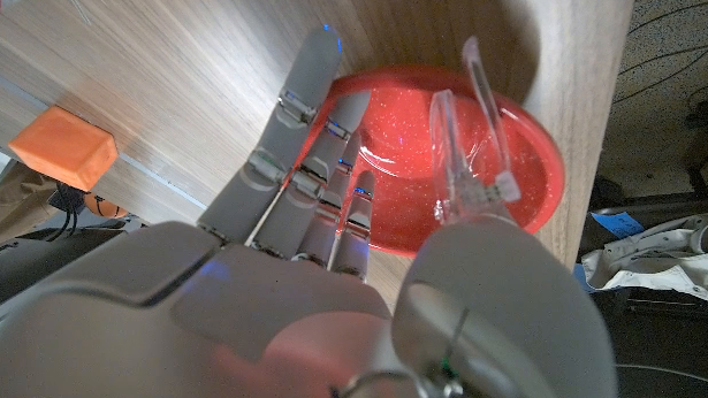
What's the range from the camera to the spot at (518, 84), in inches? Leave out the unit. 5.6
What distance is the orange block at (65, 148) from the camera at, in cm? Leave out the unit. 26.4
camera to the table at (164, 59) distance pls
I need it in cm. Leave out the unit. 18.7
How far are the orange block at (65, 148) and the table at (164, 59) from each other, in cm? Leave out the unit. 18.5
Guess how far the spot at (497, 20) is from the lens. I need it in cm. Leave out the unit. 12.0
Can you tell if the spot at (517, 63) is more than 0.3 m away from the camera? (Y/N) N
